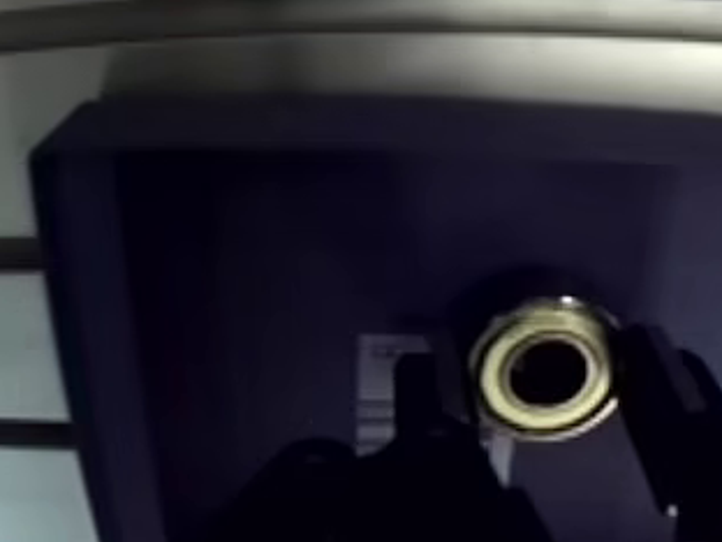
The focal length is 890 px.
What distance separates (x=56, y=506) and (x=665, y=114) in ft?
0.58

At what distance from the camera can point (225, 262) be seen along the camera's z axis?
182 mm

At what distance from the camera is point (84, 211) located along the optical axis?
151mm

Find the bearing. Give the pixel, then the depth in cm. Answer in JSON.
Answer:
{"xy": [544, 364], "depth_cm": 17.9}

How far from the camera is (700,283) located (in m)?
0.18

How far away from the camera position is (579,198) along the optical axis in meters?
0.17

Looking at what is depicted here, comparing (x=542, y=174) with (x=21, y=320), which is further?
(x=21, y=320)

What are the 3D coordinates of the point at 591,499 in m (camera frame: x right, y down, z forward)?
(0.055, 0.055, 0.205)

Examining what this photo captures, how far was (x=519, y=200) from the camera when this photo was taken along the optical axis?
174 mm

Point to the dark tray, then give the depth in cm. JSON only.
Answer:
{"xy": [227, 248], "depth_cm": 18.0}

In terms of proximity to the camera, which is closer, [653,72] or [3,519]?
[653,72]

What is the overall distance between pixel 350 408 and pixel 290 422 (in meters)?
0.01

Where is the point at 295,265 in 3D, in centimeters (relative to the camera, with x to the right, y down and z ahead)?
(-1.3, -0.1, 18.1)

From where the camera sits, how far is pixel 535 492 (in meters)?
0.20

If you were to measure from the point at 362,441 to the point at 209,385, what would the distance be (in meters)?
0.04

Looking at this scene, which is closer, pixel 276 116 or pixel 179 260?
pixel 276 116

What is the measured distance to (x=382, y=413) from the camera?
7.71 inches

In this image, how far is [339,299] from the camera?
0.18 metres

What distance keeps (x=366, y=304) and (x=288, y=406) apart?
31 millimetres
